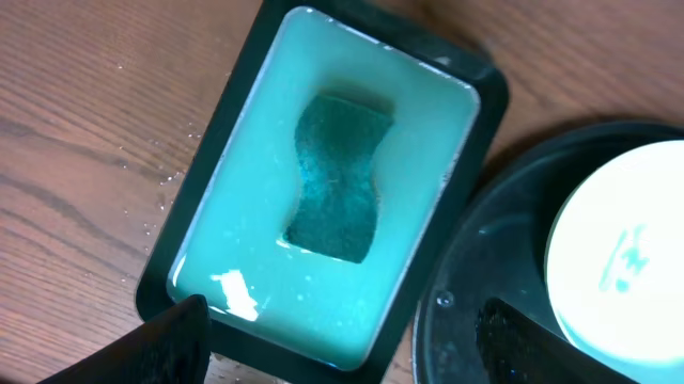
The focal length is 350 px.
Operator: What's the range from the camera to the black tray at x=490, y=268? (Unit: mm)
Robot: 291 millimetres
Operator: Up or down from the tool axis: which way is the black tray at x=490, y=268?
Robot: down
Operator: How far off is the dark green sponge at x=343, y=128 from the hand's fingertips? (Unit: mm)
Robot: 176 millimetres
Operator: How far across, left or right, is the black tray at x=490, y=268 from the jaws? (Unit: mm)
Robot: right by 123 millimetres
